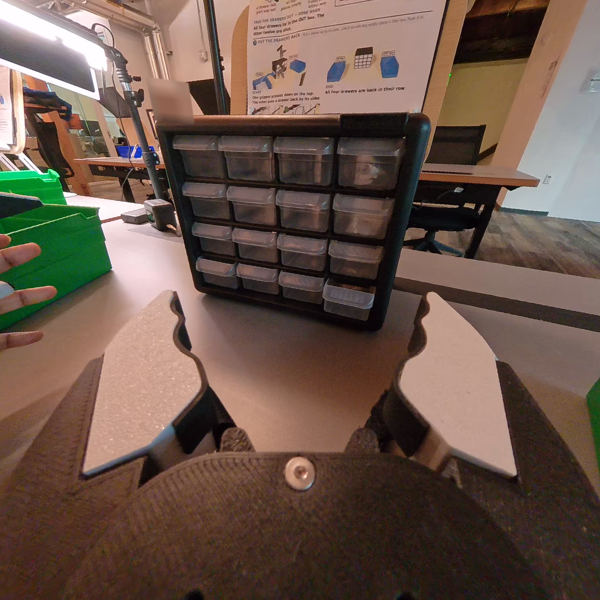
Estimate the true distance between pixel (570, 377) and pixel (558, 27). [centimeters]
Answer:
535.8 cm
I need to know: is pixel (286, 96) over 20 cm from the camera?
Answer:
yes
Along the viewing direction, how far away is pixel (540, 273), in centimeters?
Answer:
45.2 cm
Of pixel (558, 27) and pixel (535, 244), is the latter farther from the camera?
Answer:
no
